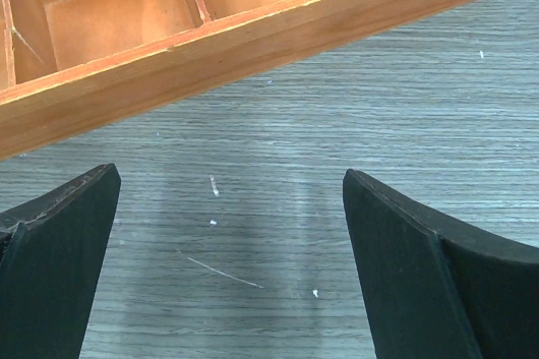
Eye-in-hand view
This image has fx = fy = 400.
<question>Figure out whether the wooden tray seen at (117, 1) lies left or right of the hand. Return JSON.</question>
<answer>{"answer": "left"}</answer>
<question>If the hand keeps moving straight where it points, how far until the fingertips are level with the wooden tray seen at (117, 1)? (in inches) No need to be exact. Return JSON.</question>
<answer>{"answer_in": 5}</answer>
